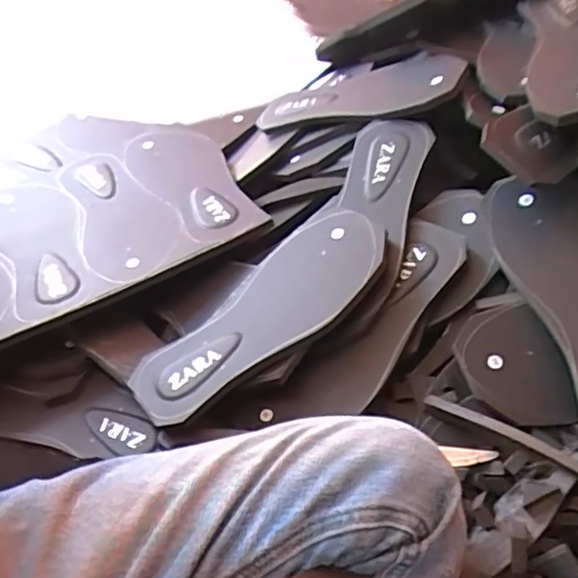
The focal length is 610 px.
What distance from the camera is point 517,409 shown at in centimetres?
46.6

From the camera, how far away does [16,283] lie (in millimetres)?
585

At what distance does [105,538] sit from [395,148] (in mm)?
413

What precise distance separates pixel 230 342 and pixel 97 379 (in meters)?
0.137

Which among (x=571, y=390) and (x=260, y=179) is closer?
(x=571, y=390)

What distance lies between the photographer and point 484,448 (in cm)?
45.8

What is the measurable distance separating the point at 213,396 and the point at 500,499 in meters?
0.225

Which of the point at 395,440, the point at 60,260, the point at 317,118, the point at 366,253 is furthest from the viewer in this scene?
the point at 317,118

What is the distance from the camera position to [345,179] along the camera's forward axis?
0.606 meters

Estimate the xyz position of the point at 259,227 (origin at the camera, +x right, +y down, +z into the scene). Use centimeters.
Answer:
(-2.9, -5.9, 58.9)

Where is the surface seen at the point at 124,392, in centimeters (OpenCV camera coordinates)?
(-14.5, 9.2, 54.1)

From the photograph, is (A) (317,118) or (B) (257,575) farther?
(A) (317,118)

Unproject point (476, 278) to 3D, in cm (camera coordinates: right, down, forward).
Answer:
(16.0, -0.9, 52.1)

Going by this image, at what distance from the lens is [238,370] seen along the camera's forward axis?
49.7 centimetres

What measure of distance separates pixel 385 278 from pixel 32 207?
40.6cm

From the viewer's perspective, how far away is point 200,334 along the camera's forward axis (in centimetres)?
53.0

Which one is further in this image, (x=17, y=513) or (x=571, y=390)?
(x=571, y=390)

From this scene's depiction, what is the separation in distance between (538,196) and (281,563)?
0.362 m

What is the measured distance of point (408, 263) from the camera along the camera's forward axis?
1.761ft

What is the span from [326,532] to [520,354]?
9.32 inches

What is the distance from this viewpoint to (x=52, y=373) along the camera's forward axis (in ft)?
1.840

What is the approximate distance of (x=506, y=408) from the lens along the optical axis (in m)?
0.468

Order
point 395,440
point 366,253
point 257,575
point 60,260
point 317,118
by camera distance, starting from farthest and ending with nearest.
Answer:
point 317,118
point 60,260
point 366,253
point 395,440
point 257,575
